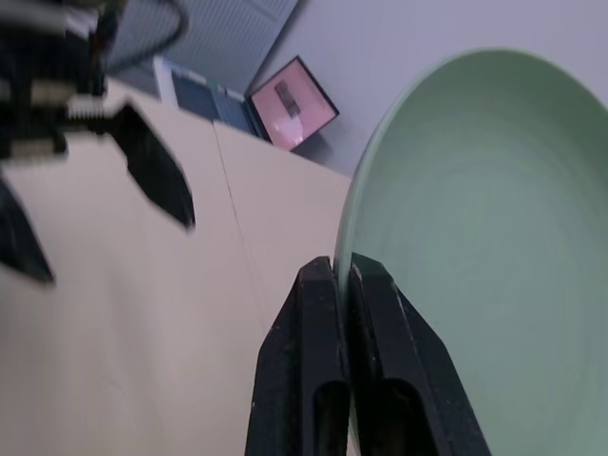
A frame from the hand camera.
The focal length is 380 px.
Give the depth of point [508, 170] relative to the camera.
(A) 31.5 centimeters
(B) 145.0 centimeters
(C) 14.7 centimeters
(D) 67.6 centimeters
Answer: C
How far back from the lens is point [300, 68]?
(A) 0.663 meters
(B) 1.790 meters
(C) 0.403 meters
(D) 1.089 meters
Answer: D
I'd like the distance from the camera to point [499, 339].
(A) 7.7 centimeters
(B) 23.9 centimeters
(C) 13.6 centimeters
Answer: C
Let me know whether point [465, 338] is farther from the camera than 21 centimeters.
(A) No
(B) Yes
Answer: A
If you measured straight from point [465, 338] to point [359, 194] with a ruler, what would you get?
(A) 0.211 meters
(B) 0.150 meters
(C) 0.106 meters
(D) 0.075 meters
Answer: D
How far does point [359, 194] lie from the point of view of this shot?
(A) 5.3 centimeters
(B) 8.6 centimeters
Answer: B
